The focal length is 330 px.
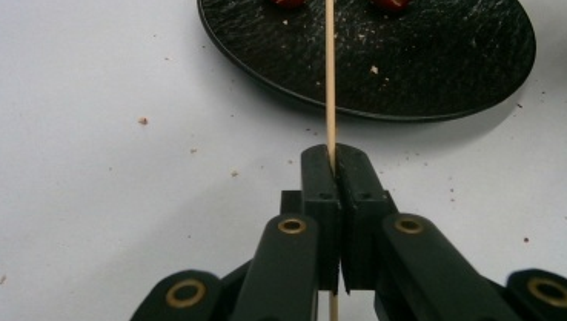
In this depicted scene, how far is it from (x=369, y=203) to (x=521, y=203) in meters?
0.125

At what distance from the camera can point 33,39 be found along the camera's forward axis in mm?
201

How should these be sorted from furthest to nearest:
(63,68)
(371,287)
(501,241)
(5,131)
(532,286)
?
(63,68), (5,131), (501,241), (371,287), (532,286)

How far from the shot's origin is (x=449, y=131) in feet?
0.580

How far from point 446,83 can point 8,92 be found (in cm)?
23.1

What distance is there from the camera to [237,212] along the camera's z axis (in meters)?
0.146

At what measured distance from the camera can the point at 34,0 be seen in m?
0.221

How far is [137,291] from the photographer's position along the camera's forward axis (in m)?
0.127

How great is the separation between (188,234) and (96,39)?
0.468ft

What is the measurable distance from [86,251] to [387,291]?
4.67 inches

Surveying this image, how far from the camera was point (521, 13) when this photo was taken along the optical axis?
20.6 cm

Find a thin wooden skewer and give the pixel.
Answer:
[329, 62]

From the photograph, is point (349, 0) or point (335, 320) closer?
point (335, 320)

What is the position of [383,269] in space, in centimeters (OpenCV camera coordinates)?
(2.2, 2.4, 7.2)

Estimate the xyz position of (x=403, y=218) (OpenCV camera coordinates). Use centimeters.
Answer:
(2.6, 1.3, 7.1)

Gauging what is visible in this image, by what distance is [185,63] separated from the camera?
7.69 inches

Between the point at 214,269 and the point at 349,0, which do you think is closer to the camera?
the point at 214,269

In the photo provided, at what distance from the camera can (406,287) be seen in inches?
2.29
